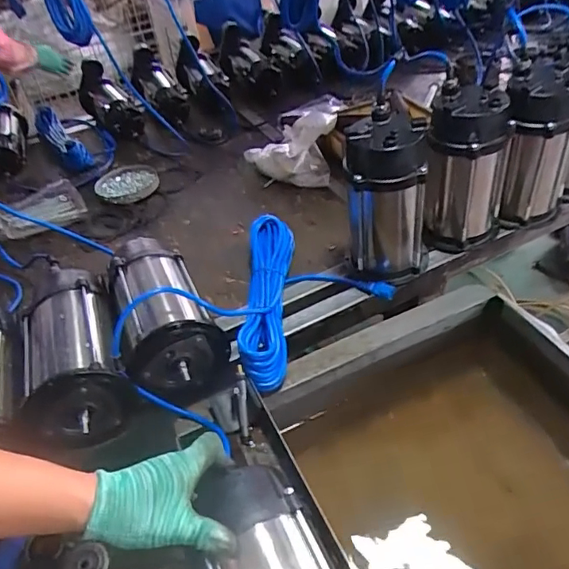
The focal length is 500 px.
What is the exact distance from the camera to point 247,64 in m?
1.42

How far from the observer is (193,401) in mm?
726

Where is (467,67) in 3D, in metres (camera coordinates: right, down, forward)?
(0.493, -0.583, 1.356)

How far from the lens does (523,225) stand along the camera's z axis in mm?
903

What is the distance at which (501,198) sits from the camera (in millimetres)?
855

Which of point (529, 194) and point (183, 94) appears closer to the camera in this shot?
point (529, 194)

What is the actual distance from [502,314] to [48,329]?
68.3 cm

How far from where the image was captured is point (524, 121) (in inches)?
30.32

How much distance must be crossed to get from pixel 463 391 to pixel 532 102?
0.46 m

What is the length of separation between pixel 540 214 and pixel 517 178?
0.10 meters

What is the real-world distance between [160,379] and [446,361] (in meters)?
0.47

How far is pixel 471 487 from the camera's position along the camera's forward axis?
77.8cm

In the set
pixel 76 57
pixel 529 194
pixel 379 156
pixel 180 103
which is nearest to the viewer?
pixel 379 156

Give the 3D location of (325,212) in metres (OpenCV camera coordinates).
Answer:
(0.082, -0.144, 1.007)

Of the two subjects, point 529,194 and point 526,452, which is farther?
point 529,194

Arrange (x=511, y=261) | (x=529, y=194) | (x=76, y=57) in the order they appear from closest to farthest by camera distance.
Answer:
(x=529, y=194) → (x=511, y=261) → (x=76, y=57)

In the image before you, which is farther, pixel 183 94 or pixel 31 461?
pixel 183 94

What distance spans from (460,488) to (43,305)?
0.69 m

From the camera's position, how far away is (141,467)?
0.47 meters

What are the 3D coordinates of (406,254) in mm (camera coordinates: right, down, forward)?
(201, -49, 827)

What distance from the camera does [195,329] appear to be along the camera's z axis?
2.175 ft

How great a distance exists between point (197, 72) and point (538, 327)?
3.445ft

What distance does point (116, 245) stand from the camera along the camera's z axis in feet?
3.32
